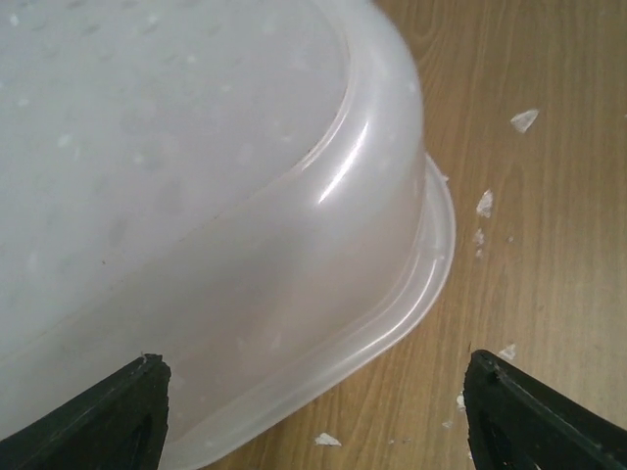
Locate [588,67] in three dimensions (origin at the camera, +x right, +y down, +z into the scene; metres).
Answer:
(0.185, -0.115, 0.255)

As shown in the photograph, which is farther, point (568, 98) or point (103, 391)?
point (568, 98)

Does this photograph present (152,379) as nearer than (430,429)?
Yes

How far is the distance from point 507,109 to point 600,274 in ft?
0.393

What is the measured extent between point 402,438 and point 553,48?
0.274m

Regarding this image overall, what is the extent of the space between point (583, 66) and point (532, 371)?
0.205 meters

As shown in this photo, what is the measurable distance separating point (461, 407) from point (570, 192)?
0.144 metres

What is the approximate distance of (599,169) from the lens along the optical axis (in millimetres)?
232

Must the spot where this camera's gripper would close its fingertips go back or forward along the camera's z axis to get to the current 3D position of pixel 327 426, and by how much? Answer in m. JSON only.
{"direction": "forward", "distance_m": 0.122}

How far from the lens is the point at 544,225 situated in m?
0.228

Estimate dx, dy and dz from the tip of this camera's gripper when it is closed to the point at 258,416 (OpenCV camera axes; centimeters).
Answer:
(-3.2, 6.8, 12.4)

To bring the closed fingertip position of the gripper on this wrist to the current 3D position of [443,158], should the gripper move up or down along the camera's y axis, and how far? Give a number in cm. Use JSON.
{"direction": "up", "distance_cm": 8.8}

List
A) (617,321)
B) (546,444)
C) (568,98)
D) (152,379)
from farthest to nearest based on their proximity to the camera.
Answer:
1. (568,98)
2. (617,321)
3. (152,379)
4. (546,444)

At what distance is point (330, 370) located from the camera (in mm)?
224

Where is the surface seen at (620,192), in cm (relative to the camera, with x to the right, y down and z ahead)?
(18.3, -2.8, 22.5)

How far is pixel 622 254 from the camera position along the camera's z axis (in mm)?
215

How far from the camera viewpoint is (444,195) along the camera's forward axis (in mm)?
246

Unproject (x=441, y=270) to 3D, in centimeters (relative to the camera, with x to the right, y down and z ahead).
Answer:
(7.8, 1.9, 23.1)

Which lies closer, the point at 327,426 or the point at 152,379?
the point at 152,379

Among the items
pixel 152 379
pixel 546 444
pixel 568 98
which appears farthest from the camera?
pixel 568 98

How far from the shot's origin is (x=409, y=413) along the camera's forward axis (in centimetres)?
21.1

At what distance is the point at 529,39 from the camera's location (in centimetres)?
27.0

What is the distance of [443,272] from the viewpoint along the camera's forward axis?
0.231m

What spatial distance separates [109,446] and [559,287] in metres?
0.230

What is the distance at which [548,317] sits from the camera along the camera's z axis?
0.696 ft

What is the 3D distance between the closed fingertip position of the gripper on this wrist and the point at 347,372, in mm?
137

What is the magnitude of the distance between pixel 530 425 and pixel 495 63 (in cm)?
27.3
